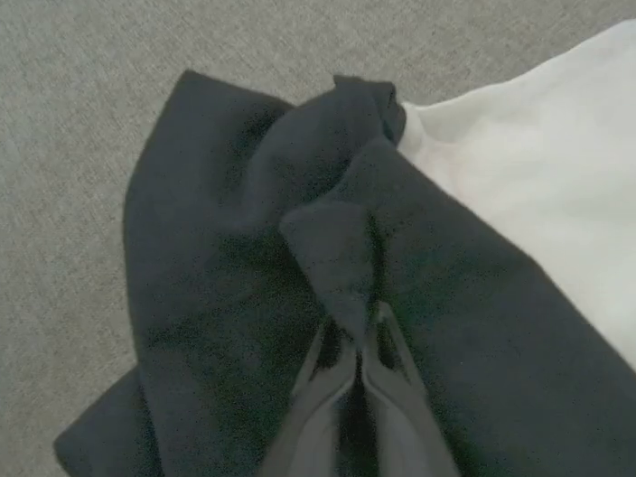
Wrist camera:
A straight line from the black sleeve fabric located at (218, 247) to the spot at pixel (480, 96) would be 0.098 m long.
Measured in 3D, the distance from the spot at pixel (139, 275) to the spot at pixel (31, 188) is 0.087 m.
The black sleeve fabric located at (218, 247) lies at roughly 0.104 m from the camera.
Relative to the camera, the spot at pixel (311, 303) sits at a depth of 0.105 m.
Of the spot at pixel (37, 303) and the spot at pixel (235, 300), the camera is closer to the spot at pixel (235, 300).
